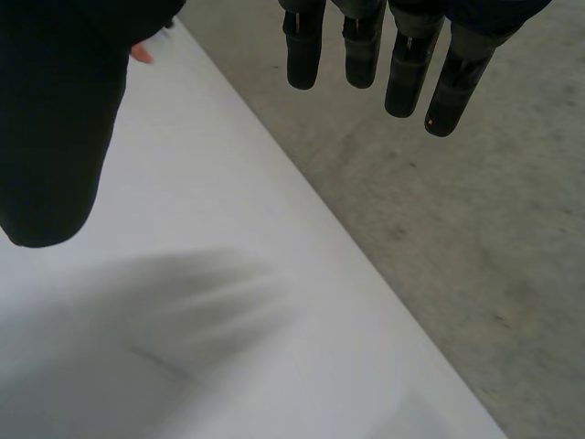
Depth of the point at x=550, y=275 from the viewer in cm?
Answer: Approximately 53.8 cm.
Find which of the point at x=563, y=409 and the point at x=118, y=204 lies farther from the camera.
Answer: The point at x=563, y=409 is the more distant one.
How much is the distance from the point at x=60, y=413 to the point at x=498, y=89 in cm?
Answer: Around 66.6 cm.
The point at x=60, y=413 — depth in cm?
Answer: 14.8 cm or so.
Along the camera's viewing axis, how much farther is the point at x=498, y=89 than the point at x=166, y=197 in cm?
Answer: About 26.4 cm.
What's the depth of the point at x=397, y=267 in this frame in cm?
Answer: Somewhere near 64.0 cm.
